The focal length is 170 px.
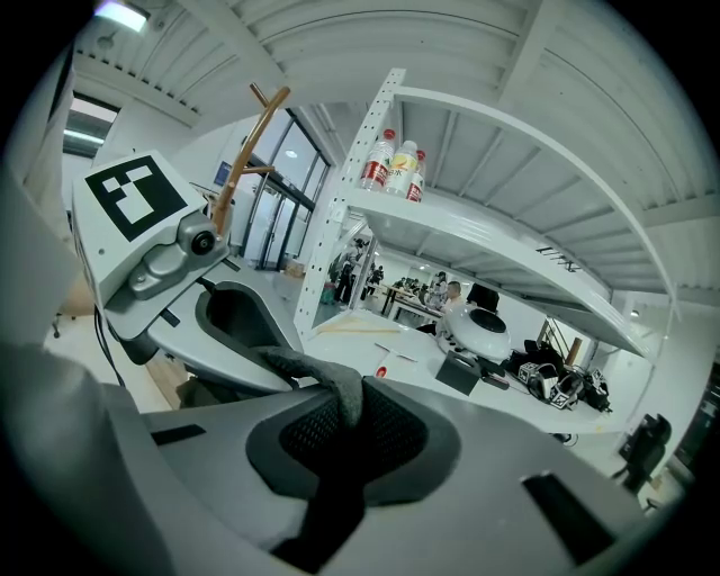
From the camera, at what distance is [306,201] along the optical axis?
501.0cm

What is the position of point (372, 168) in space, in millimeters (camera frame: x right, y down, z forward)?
(32, -317, 371)

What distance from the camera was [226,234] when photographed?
250.3cm

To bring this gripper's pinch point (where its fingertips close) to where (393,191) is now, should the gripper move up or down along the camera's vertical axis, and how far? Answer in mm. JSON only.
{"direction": "up", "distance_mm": 304}

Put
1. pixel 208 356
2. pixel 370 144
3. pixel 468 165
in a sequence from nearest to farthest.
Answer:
pixel 208 356, pixel 370 144, pixel 468 165

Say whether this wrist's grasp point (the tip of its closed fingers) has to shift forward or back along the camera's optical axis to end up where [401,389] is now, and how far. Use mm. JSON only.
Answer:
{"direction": "back", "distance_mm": 20}

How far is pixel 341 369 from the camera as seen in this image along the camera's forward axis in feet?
0.336

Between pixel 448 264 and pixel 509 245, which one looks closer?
pixel 509 245

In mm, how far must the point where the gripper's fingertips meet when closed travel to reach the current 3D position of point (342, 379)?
11

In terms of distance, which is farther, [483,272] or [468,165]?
[483,272]

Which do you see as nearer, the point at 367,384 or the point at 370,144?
the point at 367,384

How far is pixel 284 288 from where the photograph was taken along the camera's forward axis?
362.9cm

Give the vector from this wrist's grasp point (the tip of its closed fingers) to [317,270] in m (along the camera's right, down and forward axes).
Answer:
(-0.099, -0.113, 0.312)

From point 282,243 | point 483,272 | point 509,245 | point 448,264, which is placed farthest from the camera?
point 282,243

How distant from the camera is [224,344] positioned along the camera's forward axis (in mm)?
87

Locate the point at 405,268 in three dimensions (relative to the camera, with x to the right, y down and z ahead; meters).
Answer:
(1.430, -0.818, 5.228)

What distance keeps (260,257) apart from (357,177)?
15.799 feet

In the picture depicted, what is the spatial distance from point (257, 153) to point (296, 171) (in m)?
1.586

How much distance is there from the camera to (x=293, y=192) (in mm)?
4299

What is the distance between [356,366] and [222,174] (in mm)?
3895

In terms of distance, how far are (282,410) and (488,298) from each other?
6.632ft

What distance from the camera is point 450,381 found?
0.421 m

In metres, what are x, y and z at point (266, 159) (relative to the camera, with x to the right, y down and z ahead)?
(-2.127, -3.060, 2.962)

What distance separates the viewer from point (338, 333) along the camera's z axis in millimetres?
565

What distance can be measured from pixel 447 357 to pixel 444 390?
3.87 inches

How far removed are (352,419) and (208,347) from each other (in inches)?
3.79

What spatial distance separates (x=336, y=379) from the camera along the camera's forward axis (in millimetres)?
95
